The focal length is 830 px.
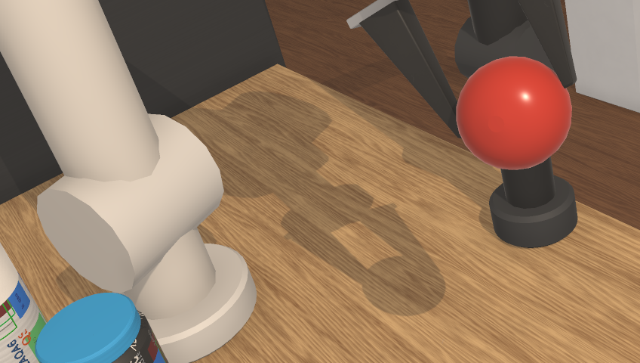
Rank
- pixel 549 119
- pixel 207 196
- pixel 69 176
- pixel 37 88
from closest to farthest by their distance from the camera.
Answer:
1. pixel 549 119
2. pixel 37 88
3. pixel 69 176
4. pixel 207 196

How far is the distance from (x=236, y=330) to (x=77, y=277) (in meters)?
0.249

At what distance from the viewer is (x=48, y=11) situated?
1.959 ft

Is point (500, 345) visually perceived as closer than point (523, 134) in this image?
No

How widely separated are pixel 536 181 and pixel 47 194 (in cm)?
41.2

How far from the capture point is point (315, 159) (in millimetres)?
980

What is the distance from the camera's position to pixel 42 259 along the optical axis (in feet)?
3.139

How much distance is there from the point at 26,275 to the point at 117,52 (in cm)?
38.9

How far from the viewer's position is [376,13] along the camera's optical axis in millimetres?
461

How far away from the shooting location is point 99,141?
650 millimetres

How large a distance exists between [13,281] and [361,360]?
0.280 m

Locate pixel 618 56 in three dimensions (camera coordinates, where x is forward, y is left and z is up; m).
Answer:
(1.966, -0.707, 0.296)

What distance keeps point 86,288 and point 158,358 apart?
0.285 metres

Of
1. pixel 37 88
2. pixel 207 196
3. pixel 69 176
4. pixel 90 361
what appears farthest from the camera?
pixel 207 196

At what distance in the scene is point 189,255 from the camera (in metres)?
0.730

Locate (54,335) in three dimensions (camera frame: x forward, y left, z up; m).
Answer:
(0.613, 0.196, -0.113)

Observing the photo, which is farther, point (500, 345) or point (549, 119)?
point (500, 345)

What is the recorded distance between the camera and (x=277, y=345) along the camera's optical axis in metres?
0.724

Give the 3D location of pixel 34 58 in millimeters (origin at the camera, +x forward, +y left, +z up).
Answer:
(612, 211, 90)

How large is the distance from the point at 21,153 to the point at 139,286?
0.462 meters

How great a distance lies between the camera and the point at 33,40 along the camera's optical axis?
0.603 meters

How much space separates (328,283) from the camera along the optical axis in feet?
2.551
